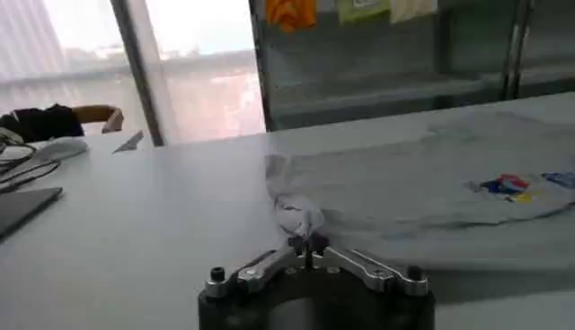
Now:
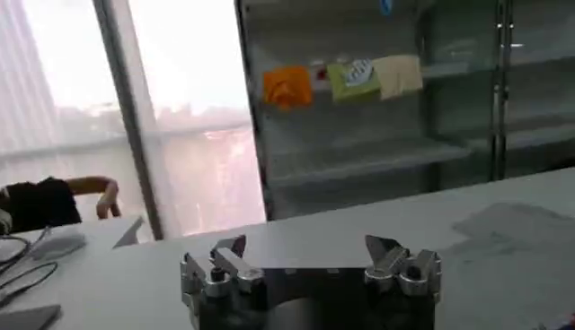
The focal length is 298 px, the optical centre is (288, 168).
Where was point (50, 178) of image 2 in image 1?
[56, 104]
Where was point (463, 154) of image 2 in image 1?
[473, 88]
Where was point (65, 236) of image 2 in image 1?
[68, 142]
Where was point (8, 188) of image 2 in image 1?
[16, 112]
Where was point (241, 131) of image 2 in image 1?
[245, 62]
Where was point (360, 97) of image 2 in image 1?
[369, 20]
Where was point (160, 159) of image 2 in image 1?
[163, 89]
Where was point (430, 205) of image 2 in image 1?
[426, 120]
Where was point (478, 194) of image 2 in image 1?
[477, 112]
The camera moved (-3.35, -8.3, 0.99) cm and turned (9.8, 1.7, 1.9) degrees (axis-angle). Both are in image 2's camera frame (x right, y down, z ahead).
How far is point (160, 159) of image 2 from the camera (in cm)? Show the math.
In image 1: (163, 89)
Lens distortion: small
Without the rotation = (163, 89) rotated by (-9.8, -1.7, -1.9) degrees = (155, 145)
Disparity in y = 145 - 159 = -14 px
Pixels from centre = 145 - 168 = -23 px
Depth = (focal length * move down - pixels from centre * move ahead) / disparity = (298 * (-8.3) - (-23) * 0.99) / (-14) = (-2473.4 - (-22.77)) / (-14) = -2450.63 / (-14) = 175.0 cm
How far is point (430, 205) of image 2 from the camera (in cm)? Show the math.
In image 1: (426, 120)
Lens distortion: small
Without the rotation = (426, 120) rotated by (-9.8, -1.7, -1.9) degrees = (413, 167)
Disparity in y = 167 - 205 = -38 px
Pixels from centre = 167 - 168 = -1 px
Depth = (focal length * move down - pixels from centre * move ahead) / disparity = (298 * (-8.3) - (-1) * 0.99) / (-38) = (-2473.4 - (-0.99)) / (-38) = -2472.41 / (-38) = 65.1 cm
